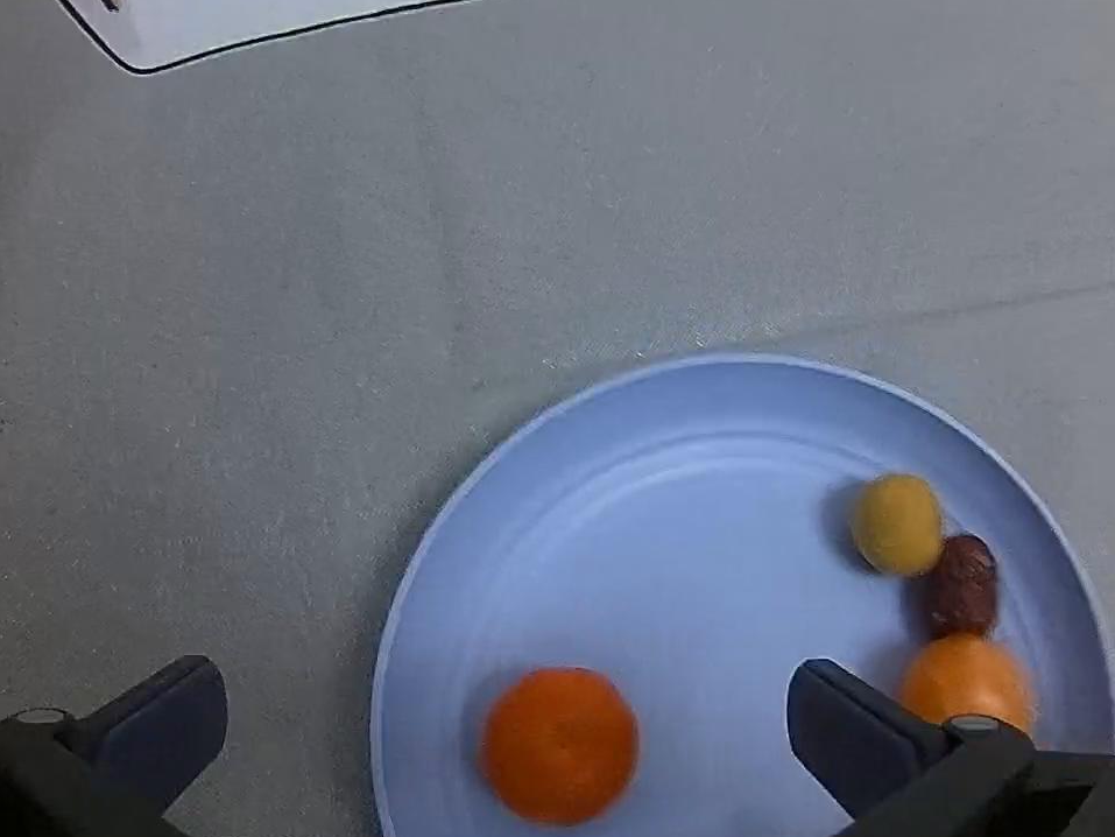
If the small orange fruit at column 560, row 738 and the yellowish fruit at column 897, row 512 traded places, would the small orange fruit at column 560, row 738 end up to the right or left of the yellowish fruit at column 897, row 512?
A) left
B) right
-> B)
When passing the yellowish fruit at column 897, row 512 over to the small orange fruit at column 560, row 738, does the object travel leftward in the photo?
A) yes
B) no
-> A)
